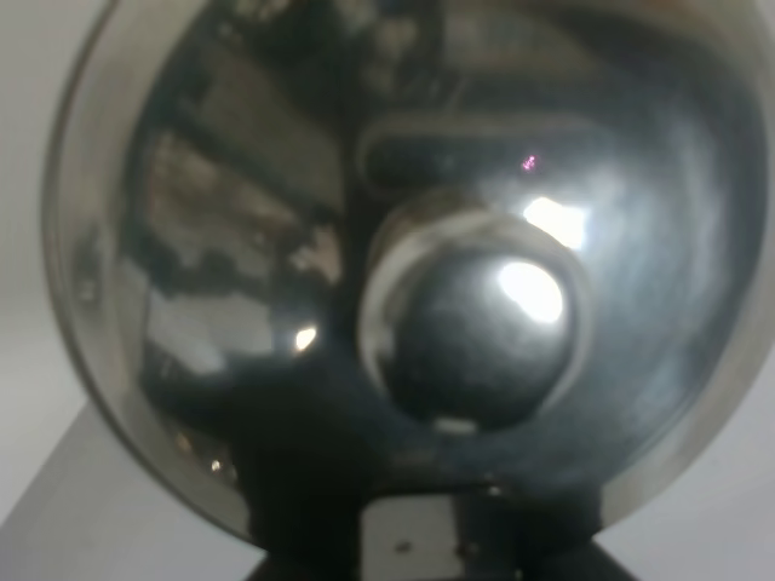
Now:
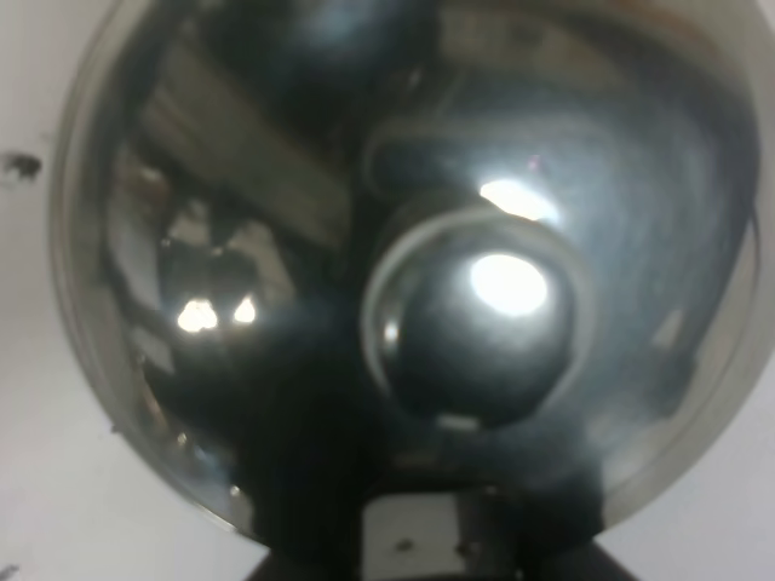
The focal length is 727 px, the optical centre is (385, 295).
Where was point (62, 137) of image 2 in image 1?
out of view
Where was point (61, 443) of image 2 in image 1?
out of view
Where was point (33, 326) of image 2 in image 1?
out of view
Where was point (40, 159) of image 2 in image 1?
out of view
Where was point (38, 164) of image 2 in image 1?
out of view
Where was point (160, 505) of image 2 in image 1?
out of view
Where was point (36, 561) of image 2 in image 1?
out of view
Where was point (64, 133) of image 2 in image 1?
out of view
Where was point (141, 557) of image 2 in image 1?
out of view
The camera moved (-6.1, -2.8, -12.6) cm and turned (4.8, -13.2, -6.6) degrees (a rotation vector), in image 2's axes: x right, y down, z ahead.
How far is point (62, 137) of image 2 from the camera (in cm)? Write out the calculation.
Match in image 1: out of view, so can't triangulate
Depth by eye ≈ 16.5 cm
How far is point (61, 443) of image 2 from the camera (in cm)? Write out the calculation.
Match in image 1: out of view, so can't triangulate
Depth by eye ≈ 24.7 cm
